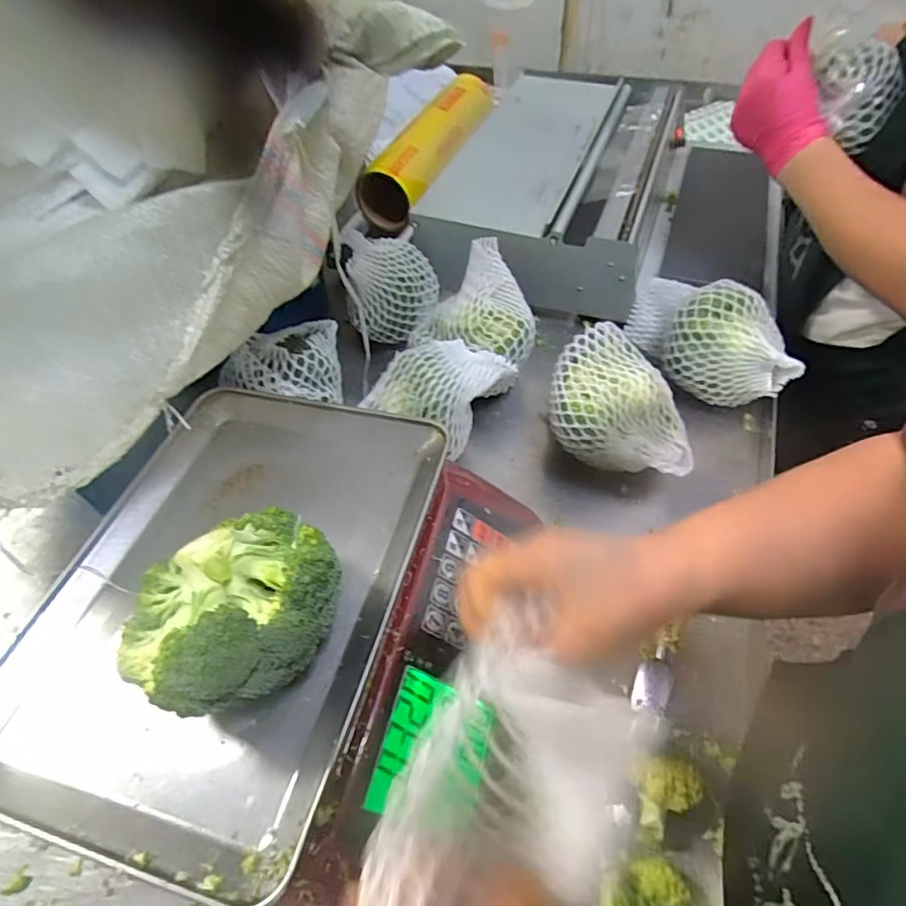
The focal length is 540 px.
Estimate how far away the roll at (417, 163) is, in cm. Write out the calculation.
Edges: (477, 76), (368, 223)
True span ≈ 30.4 cm
Span in the image = sqrt((477 - 368)^2 + (223 - 76)^2) = 183 px
Depth = focal length * true span / span in the image = 540 * 30.4 / 183 = 89.7 cm
